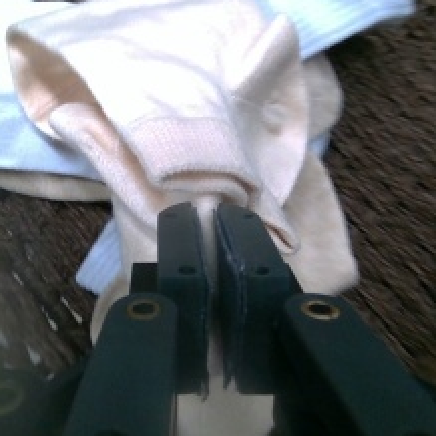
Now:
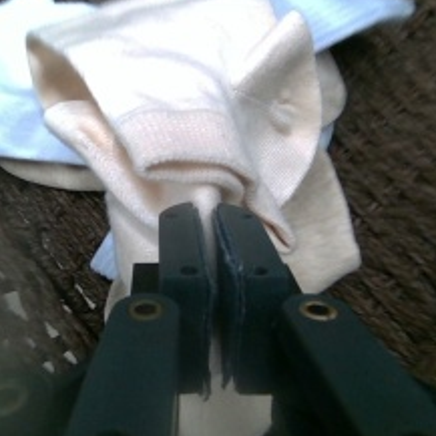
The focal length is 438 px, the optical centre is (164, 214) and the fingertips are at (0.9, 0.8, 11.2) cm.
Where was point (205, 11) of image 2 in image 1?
[199, 14]
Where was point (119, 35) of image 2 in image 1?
[117, 36]
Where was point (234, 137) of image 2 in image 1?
[238, 144]
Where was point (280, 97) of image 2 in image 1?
[270, 98]
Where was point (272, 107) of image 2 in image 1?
[264, 109]
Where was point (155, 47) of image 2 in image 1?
[154, 50]
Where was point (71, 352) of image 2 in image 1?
[53, 374]
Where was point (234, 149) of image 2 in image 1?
[240, 157]
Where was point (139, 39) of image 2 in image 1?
[137, 41]
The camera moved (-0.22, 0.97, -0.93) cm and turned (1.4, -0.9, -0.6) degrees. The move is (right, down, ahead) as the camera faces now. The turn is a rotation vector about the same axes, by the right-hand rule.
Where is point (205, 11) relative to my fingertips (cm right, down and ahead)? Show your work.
Same point in image 1: (199, 14)
Lens distortion: small
Corrected for the turn = (199, 14) rotated by (-1.4, 0.9, 0.6) degrees = (208, 27)
Parallax in y = 27 - 11 = 16 px
Pixels from centre = 27 - 214 = -187 px
Depth = (focal length * move down - pixels from centre * move ahead) / parallax = (438 * 0.97 - (-187) * (-0.93)) / 16 = (424.86 - 173.91) / 16 = 250.95 / 16 = 15.7 cm
Right of the camera = (x - centre x) * depth / focal length = (205 - 164) * 15.7 / 438 = 1.5 cm
Down from the camera = (y - centre y) * depth / focal length = (11 - 214) * 15.7 / 438 = -7.3 cm
From the fingertips = (right, down, depth) - fingertips = (1.5, -7.3, 15.7) - (0.9, 0.8, 11.2) = (0.6, -8.1, 4.5) cm
Between the fingers? no
